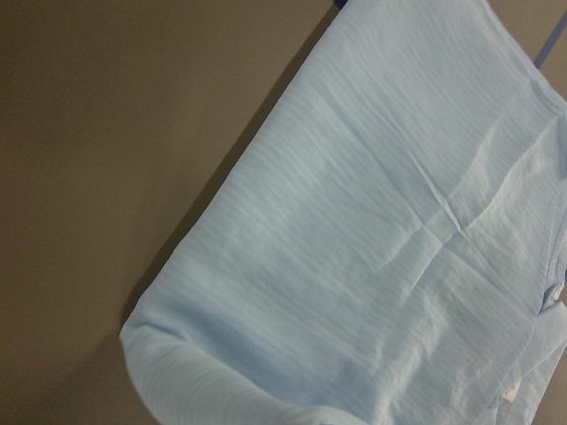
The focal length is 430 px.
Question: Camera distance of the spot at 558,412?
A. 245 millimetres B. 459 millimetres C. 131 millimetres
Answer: B. 459 millimetres

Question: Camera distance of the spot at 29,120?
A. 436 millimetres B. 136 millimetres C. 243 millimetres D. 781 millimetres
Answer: C. 243 millimetres

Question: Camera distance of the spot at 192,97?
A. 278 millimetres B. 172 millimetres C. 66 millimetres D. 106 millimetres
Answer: A. 278 millimetres

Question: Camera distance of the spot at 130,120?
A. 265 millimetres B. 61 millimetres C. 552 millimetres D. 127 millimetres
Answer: A. 265 millimetres

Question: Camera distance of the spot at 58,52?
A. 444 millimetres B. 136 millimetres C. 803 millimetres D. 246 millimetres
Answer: D. 246 millimetres

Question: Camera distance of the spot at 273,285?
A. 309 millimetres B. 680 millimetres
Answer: A. 309 millimetres

